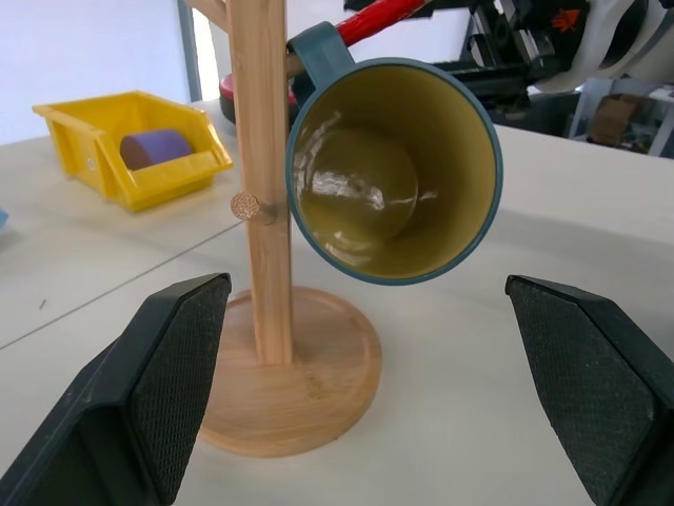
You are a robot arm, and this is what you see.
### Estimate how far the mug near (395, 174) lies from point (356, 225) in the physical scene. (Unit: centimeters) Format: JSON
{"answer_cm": 3.0}

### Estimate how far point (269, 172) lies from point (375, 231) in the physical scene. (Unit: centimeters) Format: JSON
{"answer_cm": 5.3}

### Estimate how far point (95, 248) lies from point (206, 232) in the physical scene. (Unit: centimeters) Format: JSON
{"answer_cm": 9.5}

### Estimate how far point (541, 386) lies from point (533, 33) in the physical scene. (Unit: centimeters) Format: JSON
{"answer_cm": 18.6}

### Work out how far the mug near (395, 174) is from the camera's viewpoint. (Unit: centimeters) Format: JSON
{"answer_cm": 19.1}

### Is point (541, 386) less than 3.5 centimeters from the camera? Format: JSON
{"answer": false}

